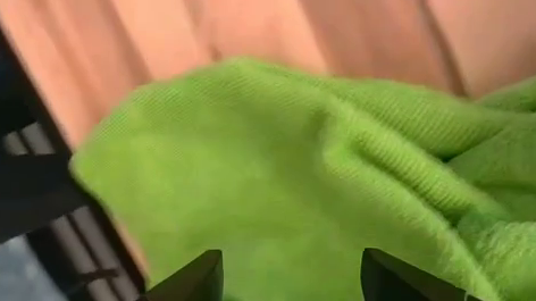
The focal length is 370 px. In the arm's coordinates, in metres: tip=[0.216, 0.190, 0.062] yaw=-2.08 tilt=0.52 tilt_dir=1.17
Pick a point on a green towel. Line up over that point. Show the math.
Green towel: at (348, 144)
Going straight down, the gripper lands at: (349, 204)
Offset right in the picture ≈ -0.004 m
Offset up in the picture ≈ 0.024 m
Picture right, in the arm's axes = (cos(yaw), sin(yaw)) = (cos(-2.08), sin(-2.08)) = (-0.487, -0.873)
Picture up, in the arm's axes = (-sin(yaw), cos(yaw)) = (0.873, -0.487)
Move = offset right × picture right + offset up × picture up = -0.004 × (-0.487, -0.873) + 0.024 × (0.873, -0.487) = (0.023, -0.008) m
Target = tip + move = (0.216, 0.190) + (0.023, -0.008) = (0.239, 0.182) m
Distance to move = √(0.023² + (-0.008)²) = 0.024 m
Lined up before the move (within 0.02 m)? 0.024 ≥ 0.02, so no
